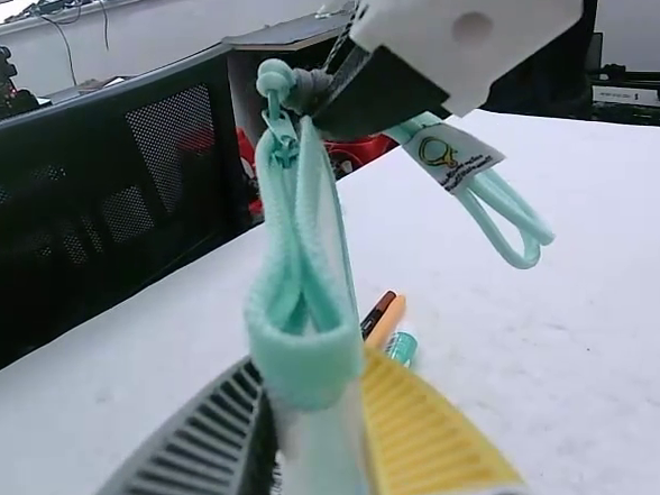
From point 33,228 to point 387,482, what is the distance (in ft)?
1.918

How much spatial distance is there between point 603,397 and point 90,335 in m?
0.398

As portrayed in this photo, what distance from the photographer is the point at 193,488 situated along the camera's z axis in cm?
10.6

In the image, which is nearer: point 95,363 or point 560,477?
point 560,477

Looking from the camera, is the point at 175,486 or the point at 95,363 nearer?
the point at 175,486

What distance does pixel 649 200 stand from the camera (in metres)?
0.417

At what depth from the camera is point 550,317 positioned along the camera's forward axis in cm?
33.9

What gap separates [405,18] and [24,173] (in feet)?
1.761

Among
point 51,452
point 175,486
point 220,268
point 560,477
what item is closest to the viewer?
point 175,486

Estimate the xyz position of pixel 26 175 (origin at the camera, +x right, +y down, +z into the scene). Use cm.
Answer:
(-32.4, -7.7, 54.8)

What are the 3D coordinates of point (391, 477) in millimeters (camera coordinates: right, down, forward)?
(13, 51, 112)

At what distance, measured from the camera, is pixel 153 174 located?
645mm

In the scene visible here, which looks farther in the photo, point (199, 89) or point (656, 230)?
point (199, 89)

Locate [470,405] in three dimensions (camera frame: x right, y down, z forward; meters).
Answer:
(0.083, 0.093, 0.298)

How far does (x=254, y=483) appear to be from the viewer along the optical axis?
11.2 cm

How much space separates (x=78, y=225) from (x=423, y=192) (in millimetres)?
407

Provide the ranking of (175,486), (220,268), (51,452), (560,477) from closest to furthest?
(175,486), (560,477), (51,452), (220,268)

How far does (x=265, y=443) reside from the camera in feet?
0.405

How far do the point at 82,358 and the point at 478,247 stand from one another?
1.119 feet

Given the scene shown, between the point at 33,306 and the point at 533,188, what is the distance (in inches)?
22.54

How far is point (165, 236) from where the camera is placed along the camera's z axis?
0.688 m

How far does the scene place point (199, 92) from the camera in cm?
64.5

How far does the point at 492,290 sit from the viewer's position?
373mm
